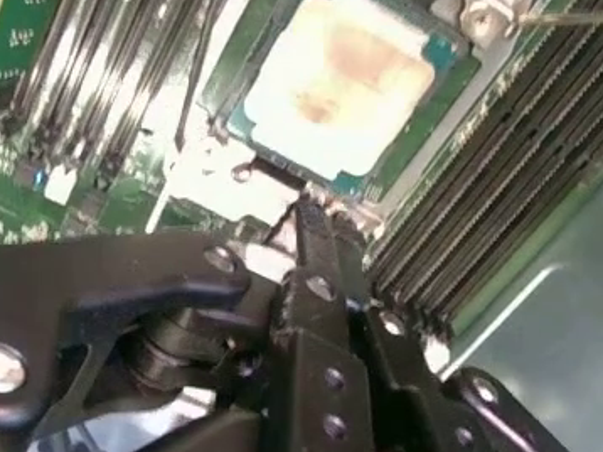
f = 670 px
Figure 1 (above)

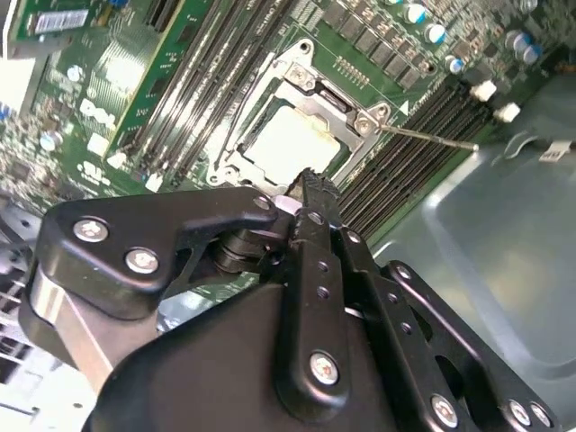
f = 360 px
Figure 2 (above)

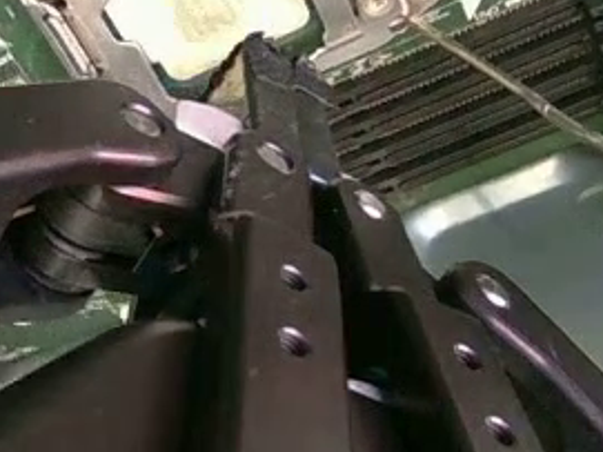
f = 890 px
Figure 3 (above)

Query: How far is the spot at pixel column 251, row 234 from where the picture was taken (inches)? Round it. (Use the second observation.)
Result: Maybe 4 in.
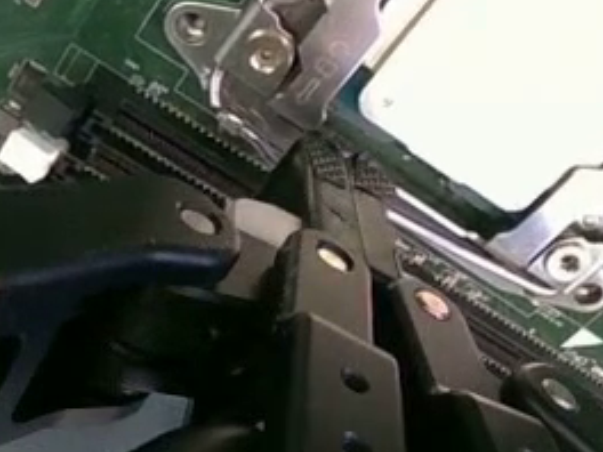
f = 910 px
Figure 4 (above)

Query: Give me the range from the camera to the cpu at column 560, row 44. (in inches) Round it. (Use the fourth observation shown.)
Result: The depth is 6 in.
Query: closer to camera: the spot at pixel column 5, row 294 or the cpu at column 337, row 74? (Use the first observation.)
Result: Should be the spot at pixel column 5, row 294.
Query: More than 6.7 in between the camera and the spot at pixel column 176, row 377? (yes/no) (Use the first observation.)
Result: no
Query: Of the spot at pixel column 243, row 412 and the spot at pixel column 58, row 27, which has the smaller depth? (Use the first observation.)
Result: The spot at pixel column 243, row 412 is nearer.
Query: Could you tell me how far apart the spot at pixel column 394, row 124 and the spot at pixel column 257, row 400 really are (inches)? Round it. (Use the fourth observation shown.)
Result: Around 3 in, point to point.
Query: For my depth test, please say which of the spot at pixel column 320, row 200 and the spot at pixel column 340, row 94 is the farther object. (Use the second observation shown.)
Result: I think the spot at pixel column 340, row 94.
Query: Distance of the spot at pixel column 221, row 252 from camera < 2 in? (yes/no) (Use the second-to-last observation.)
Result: no
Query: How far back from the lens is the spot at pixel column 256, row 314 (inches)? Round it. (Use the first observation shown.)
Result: I'd estimate 4 in.
